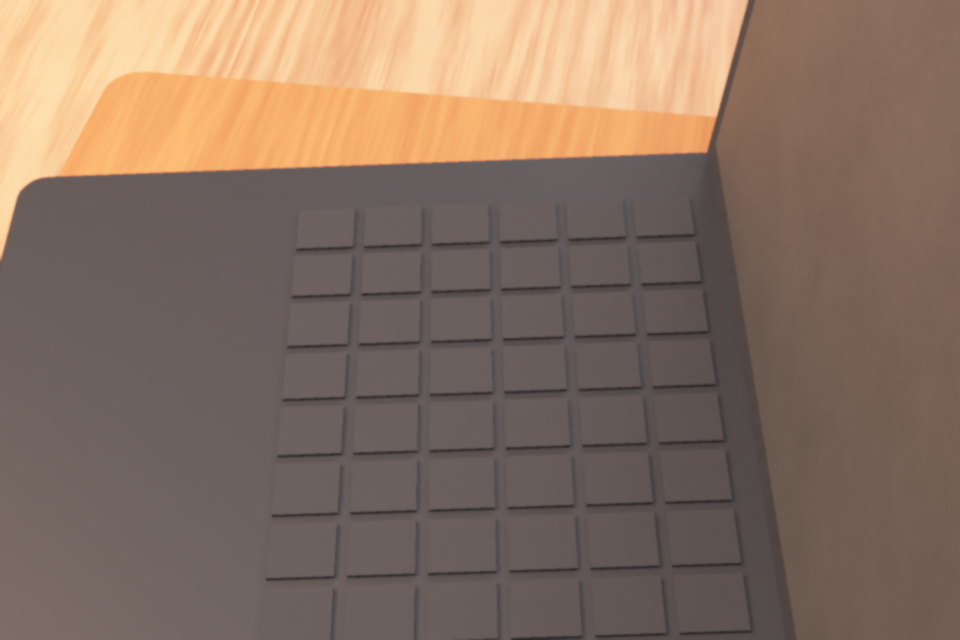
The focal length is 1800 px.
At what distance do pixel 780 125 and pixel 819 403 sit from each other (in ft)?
0.28

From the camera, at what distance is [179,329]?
482 mm

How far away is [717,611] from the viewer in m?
0.41

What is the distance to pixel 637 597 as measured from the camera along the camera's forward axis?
41.3cm

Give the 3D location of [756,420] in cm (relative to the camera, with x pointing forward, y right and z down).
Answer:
(44.6, 6.9, 2.5)

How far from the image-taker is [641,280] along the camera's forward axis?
0.49 meters

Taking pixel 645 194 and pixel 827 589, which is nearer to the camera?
pixel 827 589

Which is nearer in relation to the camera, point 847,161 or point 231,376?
point 847,161

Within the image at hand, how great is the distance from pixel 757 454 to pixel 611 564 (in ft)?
0.16

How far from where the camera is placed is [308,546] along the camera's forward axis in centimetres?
42.7

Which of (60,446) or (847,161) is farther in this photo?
(60,446)

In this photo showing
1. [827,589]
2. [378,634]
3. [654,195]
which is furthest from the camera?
[654,195]

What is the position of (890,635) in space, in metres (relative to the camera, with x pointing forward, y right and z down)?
(0.333, 0.076, 0.058)

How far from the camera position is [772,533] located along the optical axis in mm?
422

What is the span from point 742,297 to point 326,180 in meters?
0.13

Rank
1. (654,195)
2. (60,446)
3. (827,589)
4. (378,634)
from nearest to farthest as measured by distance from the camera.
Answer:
(827,589) → (378,634) → (60,446) → (654,195)

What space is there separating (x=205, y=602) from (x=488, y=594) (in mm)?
66

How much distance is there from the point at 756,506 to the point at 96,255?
0.20 metres

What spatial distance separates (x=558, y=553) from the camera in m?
0.42

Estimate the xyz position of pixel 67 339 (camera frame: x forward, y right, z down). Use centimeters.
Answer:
(48.1, -11.0, 0.5)

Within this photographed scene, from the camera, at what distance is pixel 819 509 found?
38.4 cm

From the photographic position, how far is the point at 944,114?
0.33 metres

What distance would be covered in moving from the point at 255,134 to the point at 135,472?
148 millimetres
